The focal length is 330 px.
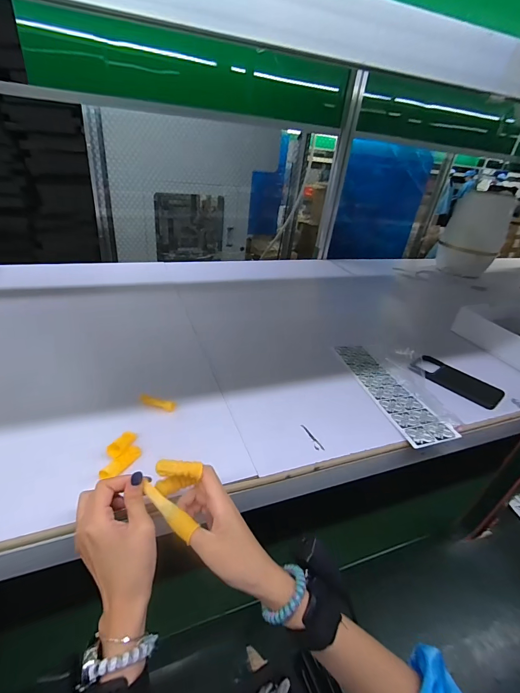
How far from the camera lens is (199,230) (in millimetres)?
2177

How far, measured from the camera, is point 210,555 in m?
0.30

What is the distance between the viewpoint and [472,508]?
86.7 cm

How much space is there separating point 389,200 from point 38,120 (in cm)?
185.5

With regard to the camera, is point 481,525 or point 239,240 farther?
point 239,240

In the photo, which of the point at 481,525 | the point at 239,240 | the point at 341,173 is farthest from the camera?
the point at 239,240

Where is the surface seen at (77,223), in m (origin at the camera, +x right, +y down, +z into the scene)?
(-1.020, -0.683, 1.838)

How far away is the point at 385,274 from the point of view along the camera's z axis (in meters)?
1.40

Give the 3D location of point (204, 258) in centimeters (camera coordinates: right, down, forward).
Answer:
(-37.4, -58.6, 223.1)

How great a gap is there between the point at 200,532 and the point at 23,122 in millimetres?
2054

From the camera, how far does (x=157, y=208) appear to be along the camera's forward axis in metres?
2.04

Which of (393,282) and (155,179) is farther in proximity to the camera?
(155,179)

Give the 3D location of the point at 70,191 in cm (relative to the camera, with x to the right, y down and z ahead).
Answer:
(-100.9, -82.2, 176.1)

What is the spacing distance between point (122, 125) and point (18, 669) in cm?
187.9

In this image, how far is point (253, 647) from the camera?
604mm

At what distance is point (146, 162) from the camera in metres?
1.70

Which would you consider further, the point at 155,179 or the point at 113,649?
the point at 155,179

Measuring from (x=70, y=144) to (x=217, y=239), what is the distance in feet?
3.06

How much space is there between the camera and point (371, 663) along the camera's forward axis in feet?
1.03

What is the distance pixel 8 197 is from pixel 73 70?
718 millimetres

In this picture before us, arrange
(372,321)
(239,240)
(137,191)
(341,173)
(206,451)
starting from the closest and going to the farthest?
1. (206,451)
2. (341,173)
3. (372,321)
4. (137,191)
5. (239,240)

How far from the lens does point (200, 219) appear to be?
7.075ft

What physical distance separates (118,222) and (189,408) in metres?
1.59
